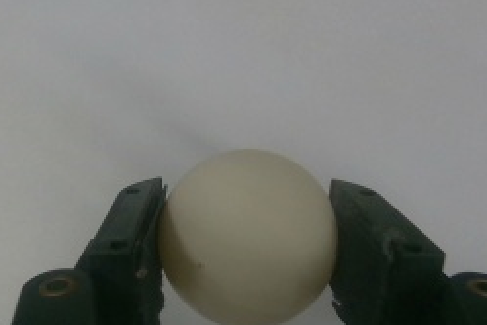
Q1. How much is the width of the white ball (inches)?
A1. Looks like 1.5 inches.

